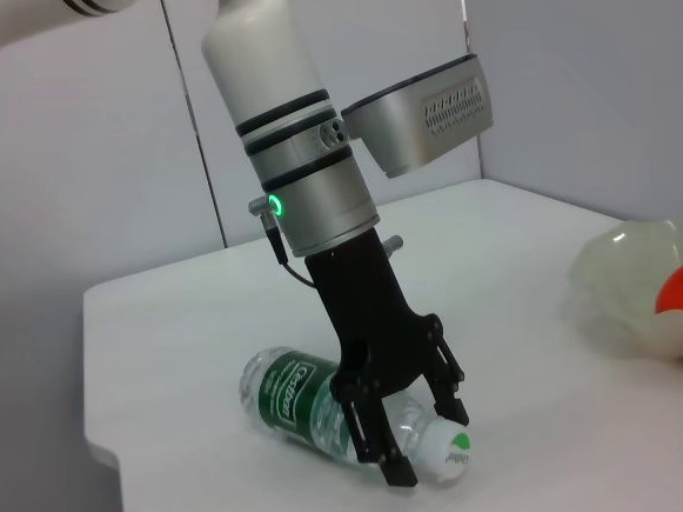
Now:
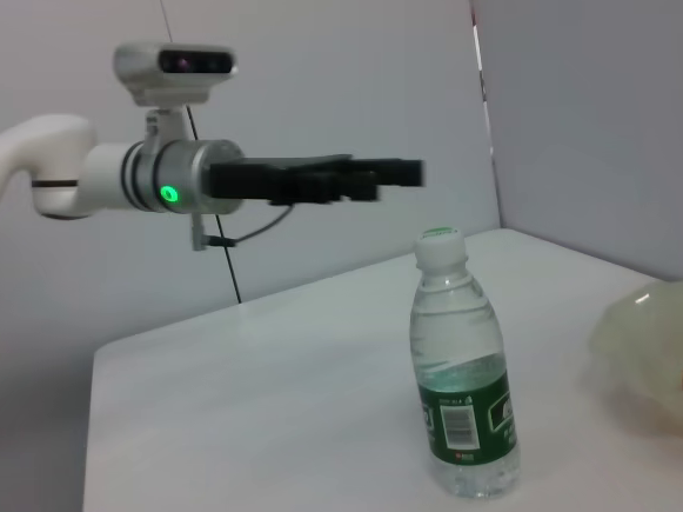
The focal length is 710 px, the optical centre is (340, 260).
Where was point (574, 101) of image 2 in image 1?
[557, 50]
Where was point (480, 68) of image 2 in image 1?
[464, 19]
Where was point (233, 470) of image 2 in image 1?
[229, 394]
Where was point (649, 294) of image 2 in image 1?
[625, 233]
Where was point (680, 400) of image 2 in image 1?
[652, 324]
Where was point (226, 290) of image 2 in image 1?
[212, 234]
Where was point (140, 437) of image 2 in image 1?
[136, 367]
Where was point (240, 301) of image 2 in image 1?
[226, 246]
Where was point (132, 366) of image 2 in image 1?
[122, 305]
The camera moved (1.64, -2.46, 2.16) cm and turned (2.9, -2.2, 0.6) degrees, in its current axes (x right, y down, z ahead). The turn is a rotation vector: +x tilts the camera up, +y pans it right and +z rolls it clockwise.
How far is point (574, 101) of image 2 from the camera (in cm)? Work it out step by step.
In image 1: (557, 50)
Lens distortion: small
Without the rotation = (557, 50) rotated by (-2.9, 2.2, -0.6) degrees = (582, 84)
Parallax in y = 84 − 101 = -17 px
Pixels from centre = 84 − 260 = -176 px
Depth = (focal length × move down − pixels from centre × move ahead) / parallax = (710 × (-2.46) − (-176) × 2.16) / (-17) = (-1746.6 − (-380.16)) / (-17) = -1366.44 / (-17) = 80.4 cm
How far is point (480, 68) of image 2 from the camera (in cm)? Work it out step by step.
In image 1: (464, 19)
Lens distortion: small
Without the rotation = (464, 19) rotated by (-2.9, 2.2, -0.6) degrees = (488, 55)
Parallax in y = 55 − 68 = -13 px
Pixels from centre = 55 − 260 = -205 px
Depth = (focal length × move down − pixels from centre × move ahead) / parallax = (710 × (-2.46) − (-205) × 2.16) / (-13) = (-1746.6 − (-442.8)) / (-13) = -1303.8 / (-13) = 100.3 cm
